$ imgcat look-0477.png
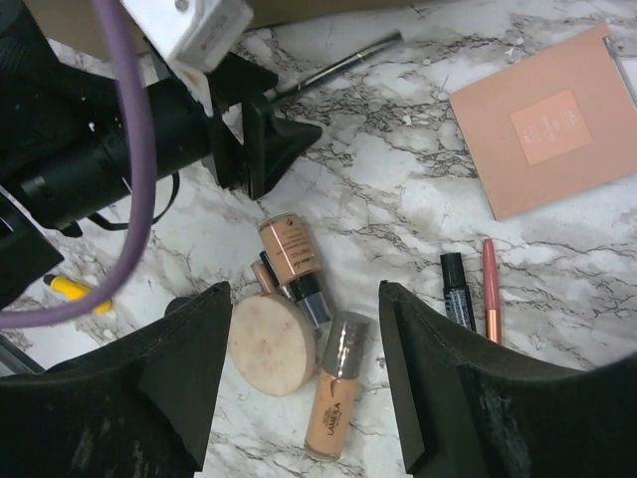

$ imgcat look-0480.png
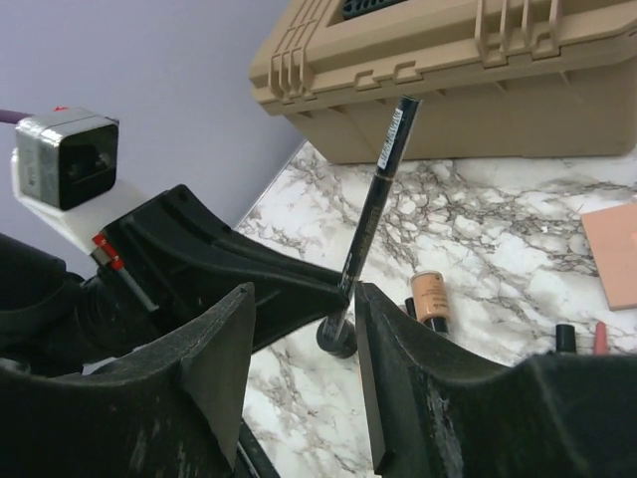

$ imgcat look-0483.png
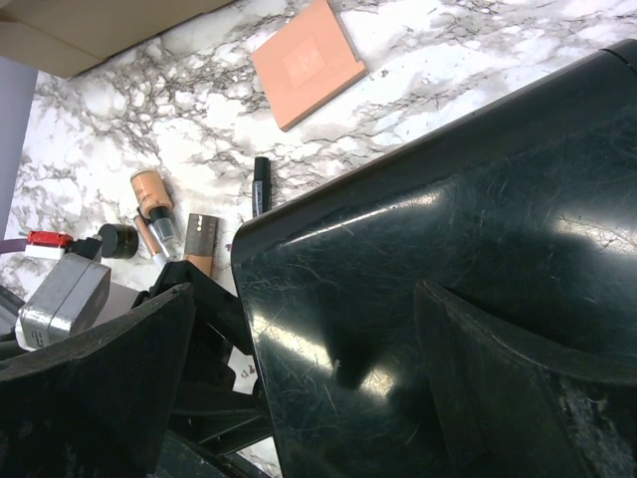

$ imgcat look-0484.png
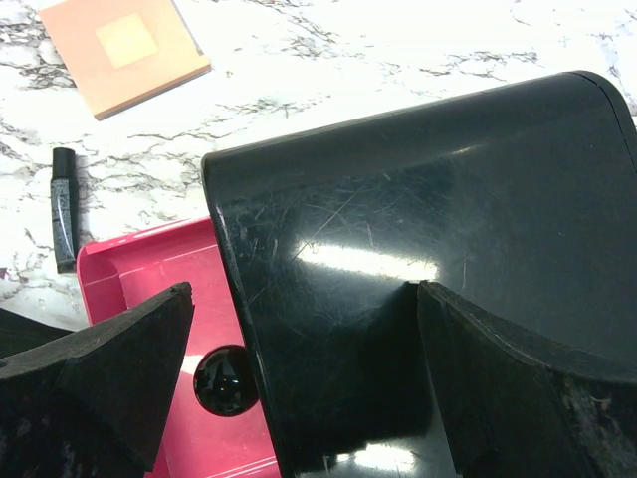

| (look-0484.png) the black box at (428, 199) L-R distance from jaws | right 4.7 cm |
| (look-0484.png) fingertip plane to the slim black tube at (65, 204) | 13.4 cm |
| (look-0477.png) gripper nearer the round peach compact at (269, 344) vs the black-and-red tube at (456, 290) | the black-and-red tube |
